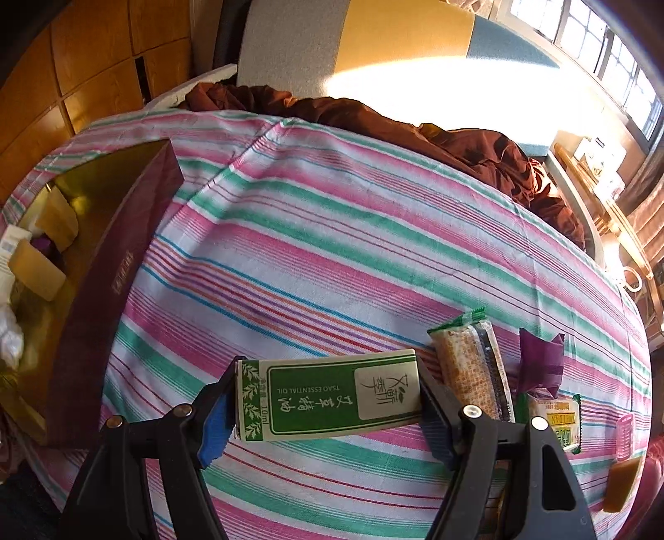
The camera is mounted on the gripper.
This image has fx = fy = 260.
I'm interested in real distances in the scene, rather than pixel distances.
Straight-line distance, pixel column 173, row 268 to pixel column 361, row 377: 17.1 centimeters.
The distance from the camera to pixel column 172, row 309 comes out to 15.8 centimeters.
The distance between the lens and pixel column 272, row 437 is 7.7 centimeters.
